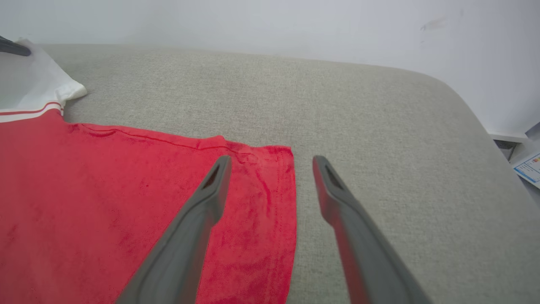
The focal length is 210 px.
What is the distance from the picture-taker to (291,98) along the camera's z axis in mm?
283

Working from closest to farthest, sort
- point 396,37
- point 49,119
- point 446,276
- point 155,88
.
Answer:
point 446,276 < point 49,119 < point 155,88 < point 396,37

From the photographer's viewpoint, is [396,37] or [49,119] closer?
[49,119]

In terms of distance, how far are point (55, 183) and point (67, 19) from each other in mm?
621

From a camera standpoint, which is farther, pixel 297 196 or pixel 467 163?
pixel 467 163

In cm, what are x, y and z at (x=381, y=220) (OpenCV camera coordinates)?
(10.0, 6.3, 18.2)

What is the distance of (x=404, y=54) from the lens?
0.52m

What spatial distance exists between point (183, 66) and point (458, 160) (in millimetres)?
398

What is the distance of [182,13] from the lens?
499 mm

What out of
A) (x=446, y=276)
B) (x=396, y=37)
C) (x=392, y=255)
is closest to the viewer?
(x=392, y=255)

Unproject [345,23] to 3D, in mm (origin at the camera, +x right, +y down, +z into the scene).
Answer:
(180, -298, 481)

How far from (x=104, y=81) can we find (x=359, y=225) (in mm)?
370

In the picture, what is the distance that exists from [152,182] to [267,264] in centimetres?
12.7

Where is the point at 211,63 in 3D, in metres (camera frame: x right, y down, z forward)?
(-0.096, -0.143, 0.341)

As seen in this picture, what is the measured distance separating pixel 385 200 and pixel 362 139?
75 millimetres

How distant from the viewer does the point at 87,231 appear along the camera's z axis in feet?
0.54

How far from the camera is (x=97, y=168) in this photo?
19.9cm

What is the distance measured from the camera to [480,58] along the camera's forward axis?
19.55 inches

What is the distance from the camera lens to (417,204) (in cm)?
19.3

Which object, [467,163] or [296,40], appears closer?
[467,163]

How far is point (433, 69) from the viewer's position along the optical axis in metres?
0.54

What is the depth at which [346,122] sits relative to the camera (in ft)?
0.84

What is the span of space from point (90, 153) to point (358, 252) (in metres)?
0.26
